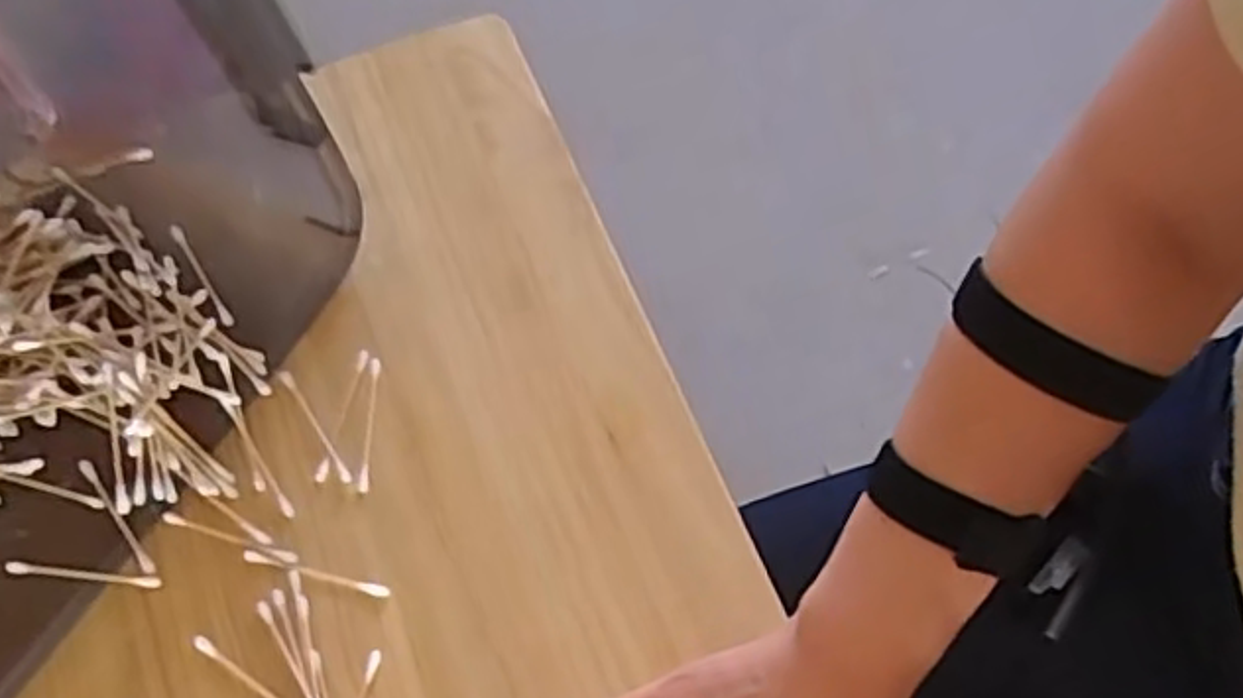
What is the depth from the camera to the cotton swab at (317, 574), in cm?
52.2
